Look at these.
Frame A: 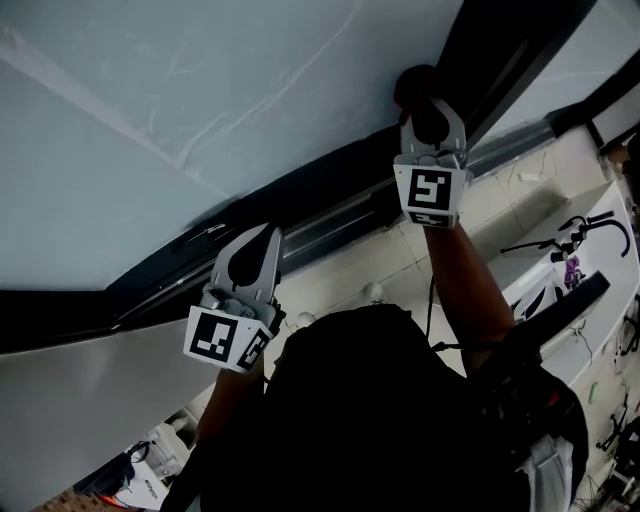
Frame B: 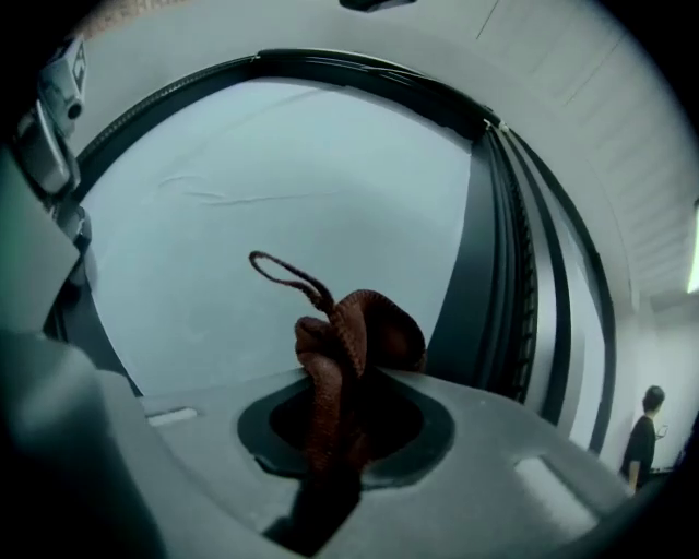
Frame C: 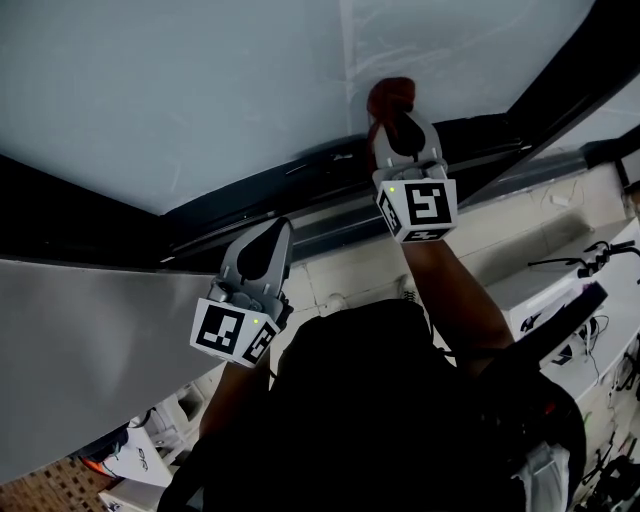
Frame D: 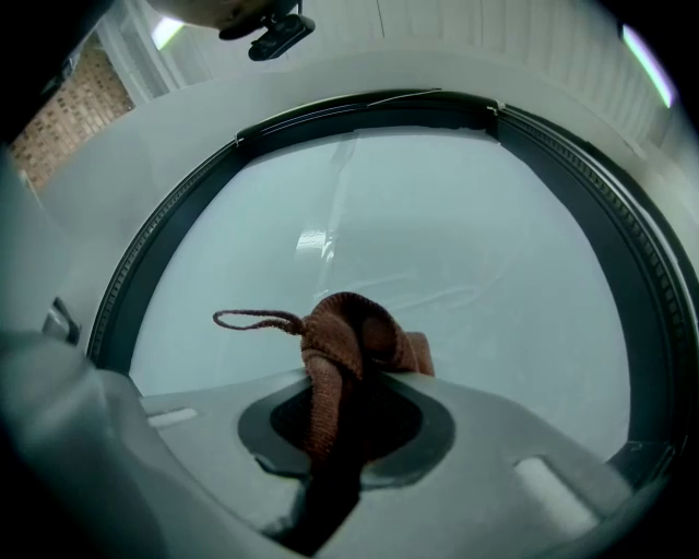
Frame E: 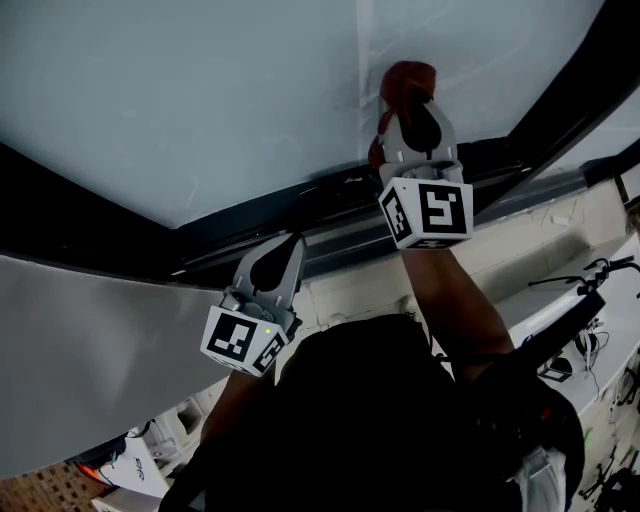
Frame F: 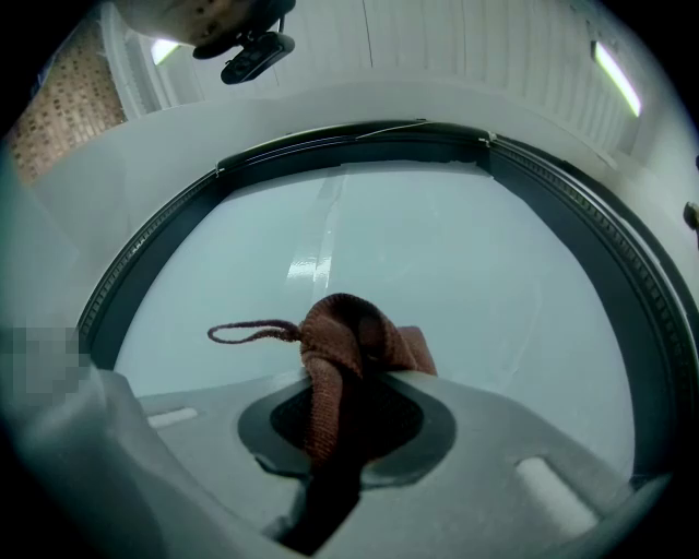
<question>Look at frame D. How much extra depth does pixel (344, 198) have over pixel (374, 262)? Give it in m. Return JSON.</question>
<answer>{"estimate_m": 0.064}</answer>
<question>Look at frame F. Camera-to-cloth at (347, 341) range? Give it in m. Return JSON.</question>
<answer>{"estimate_m": 0.085}</answer>
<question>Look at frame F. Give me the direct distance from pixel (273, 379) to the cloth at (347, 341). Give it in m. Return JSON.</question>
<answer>{"estimate_m": 0.042}</answer>
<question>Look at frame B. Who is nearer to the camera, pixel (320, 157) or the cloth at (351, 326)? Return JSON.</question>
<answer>{"estimate": "cloth at (351, 326)"}</answer>
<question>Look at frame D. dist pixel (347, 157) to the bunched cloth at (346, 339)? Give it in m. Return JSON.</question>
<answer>{"estimate_m": 0.355}</answer>
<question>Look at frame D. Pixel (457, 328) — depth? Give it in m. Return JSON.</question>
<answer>{"estimate_m": 0.111}</answer>
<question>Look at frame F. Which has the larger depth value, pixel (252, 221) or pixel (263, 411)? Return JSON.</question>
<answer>{"estimate": "pixel (252, 221)"}</answer>
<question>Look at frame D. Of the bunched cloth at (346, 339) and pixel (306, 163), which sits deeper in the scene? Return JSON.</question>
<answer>{"estimate": "pixel (306, 163)"}</answer>
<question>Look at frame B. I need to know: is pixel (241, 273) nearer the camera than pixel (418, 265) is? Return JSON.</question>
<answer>{"estimate": true}</answer>
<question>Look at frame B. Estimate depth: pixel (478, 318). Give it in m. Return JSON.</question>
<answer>{"estimate_m": 0.104}</answer>
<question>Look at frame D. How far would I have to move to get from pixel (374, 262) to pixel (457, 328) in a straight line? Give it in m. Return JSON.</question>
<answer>{"estimate_m": 0.090}</answer>
